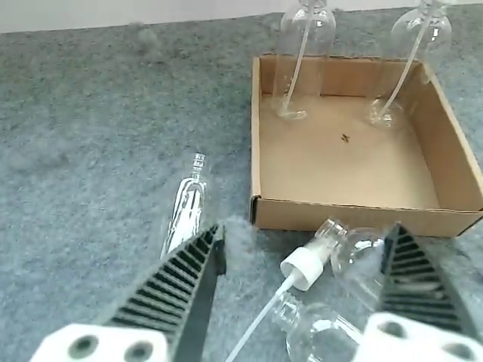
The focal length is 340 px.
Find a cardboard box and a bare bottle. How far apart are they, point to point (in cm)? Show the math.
Cardboard box: pixel (256, 136), depth: about 24.4 cm
Bare bottle: pixel (185, 216), depth: about 25.2 cm
Difference across the image: about 7.8 cm
Depth difference = 25.2 - 24.4 = 0.8 cm
Total distance = sqrt(difference across the image^2 + depth difference^2) = sqrt(7.8^2 + 0.8^2) = 7.8 cm
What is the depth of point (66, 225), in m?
0.245
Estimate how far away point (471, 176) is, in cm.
22.8
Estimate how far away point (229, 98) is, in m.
0.327
